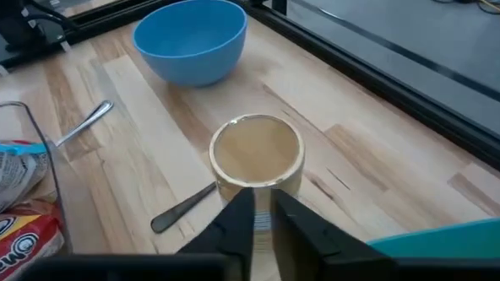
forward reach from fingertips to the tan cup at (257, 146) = 8 centimetres.
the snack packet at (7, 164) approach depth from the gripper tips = 7 centimetres.
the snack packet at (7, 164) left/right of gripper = Left.
